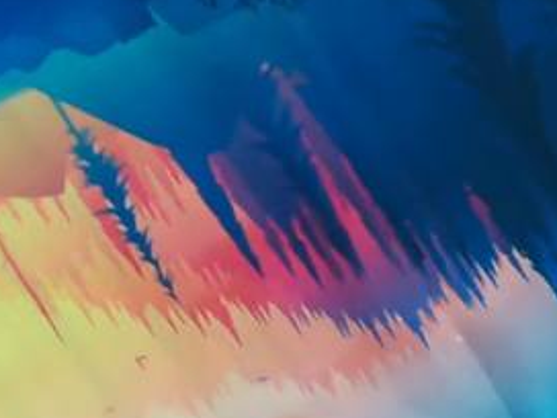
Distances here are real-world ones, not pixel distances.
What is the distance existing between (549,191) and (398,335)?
10.1cm

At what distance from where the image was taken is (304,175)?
1.470 feet

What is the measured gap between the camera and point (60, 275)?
1.502 feet

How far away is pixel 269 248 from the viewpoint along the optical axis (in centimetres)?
45.0

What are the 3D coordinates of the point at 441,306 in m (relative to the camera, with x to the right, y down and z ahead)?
(0.079, 0.047, 0.443)

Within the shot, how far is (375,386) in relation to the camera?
445 mm

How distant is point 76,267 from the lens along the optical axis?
457 millimetres

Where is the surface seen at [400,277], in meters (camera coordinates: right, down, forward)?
(0.059, 0.033, 0.444)

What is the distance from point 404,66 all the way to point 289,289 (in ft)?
0.399

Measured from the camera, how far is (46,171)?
18.06 inches

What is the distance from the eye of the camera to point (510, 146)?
441mm

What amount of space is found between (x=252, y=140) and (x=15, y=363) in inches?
6.22

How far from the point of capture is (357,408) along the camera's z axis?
1.463ft

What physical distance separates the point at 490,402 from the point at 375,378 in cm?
5.7

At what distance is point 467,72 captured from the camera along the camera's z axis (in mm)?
443

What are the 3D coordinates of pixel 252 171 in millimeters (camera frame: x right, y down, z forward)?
(-12, -18, 450)

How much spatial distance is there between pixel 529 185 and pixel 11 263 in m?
0.253
